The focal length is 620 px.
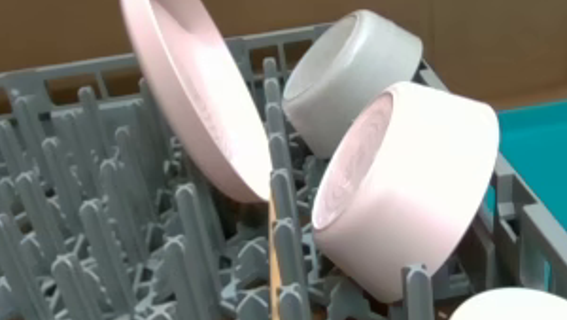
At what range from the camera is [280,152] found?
1.352ft

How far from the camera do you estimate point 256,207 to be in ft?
1.42

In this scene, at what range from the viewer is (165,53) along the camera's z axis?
13.01 inches

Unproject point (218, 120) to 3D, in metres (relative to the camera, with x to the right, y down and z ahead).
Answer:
(-0.046, -0.028, 0.455)

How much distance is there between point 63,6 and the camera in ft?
1.90

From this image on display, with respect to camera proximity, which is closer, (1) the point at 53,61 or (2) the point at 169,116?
(2) the point at 169,116

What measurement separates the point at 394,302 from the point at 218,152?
0.13m

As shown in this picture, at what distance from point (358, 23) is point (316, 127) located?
0.255 feet

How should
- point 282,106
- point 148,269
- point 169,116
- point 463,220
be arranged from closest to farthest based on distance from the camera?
1. point 463,220
2. point 169,116
3. point 148,269
4. point 282,106

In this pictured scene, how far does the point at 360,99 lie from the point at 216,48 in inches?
5.44

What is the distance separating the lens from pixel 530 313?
0.18 meters

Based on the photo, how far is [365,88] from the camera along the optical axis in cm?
41.8

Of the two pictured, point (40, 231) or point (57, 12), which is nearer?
point (40, 231)

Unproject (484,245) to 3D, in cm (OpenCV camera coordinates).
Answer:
(10.5, 4.4, 31.0)

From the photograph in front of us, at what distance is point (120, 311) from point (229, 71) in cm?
21.3

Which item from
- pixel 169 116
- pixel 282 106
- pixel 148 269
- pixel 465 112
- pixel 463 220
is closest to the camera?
pixel 463 220

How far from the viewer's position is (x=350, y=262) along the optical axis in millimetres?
296

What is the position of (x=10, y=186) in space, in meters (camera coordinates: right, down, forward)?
(-0.228, 0.023, 0.534)

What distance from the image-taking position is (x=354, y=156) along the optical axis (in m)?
0.33

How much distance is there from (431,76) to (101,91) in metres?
0.33

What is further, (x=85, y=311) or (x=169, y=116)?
(x=169, y=116)

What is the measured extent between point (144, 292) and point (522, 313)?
0.888ft

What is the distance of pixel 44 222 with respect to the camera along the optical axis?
0.43 meters
